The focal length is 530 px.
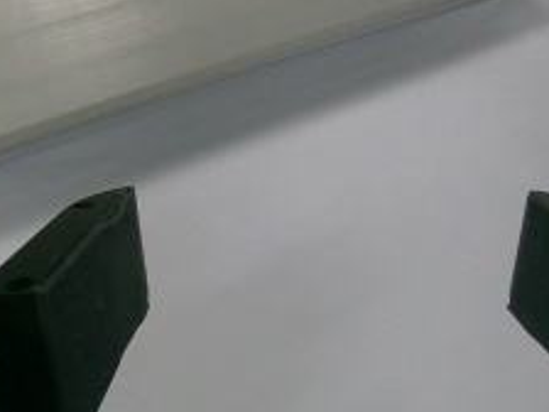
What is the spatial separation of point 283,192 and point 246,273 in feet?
0.17

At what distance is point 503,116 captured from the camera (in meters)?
0.32

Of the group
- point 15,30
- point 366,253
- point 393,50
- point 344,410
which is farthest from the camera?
point 393,50

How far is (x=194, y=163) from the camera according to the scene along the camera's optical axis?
0.28 metres

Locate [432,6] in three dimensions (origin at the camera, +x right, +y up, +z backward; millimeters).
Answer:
(106, 133, -359)

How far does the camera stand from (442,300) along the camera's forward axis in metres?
0.25

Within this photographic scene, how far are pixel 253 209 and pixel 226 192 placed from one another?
1.7 centimetres

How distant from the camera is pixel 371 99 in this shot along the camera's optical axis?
1.046ft

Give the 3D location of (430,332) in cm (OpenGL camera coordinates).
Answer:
(7.1, -5.7, -23.6)

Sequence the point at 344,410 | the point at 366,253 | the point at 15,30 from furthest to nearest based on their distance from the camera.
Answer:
the point at 15,30
the point at 366,253
the point at 344,410

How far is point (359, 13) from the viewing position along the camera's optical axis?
0.34 metres

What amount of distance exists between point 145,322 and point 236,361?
4.2 centimetres

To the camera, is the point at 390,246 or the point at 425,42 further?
the point at 425,42

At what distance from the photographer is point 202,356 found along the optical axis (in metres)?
0.22

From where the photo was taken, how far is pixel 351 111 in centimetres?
31.1

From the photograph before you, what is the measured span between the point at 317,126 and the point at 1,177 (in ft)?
0.54

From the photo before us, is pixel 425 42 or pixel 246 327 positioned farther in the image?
pixel 425 42

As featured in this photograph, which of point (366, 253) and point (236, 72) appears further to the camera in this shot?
point (236, 72)

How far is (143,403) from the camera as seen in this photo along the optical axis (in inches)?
8.11

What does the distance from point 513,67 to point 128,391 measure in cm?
30.5

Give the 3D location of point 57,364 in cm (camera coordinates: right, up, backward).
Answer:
(-3.0, -2.2, -7.4)

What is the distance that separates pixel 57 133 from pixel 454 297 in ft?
0.69

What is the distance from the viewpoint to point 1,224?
0.24 m
